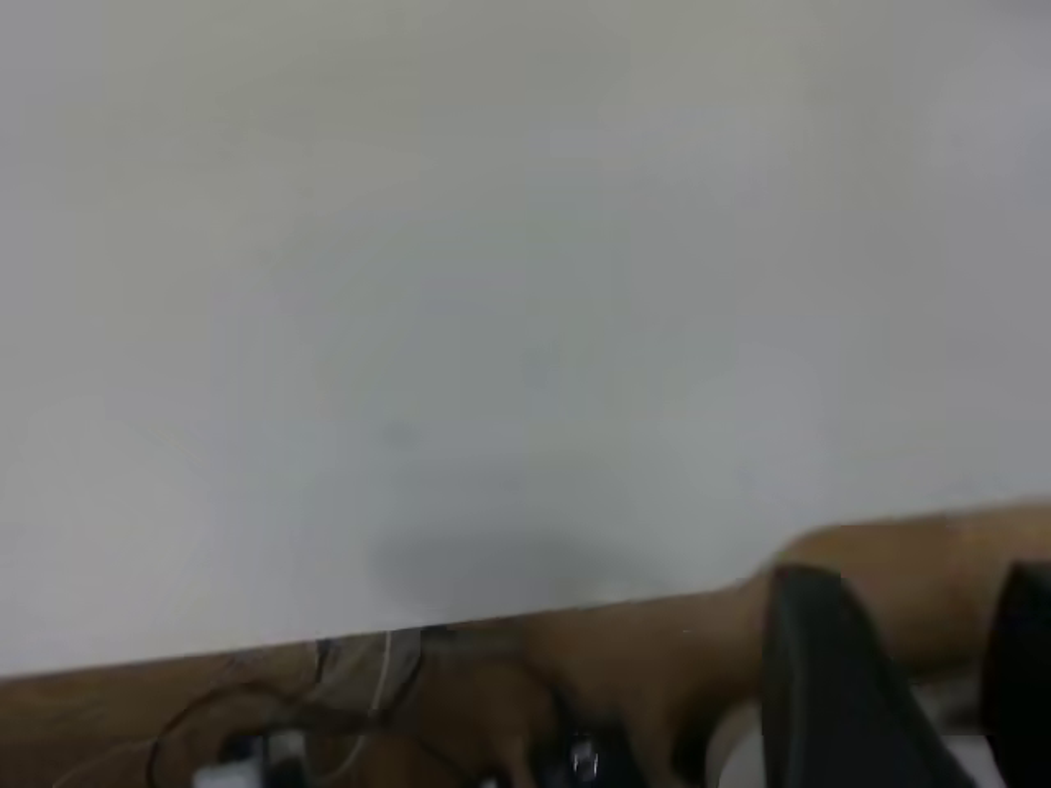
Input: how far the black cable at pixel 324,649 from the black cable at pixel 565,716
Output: 12.7 centimetres
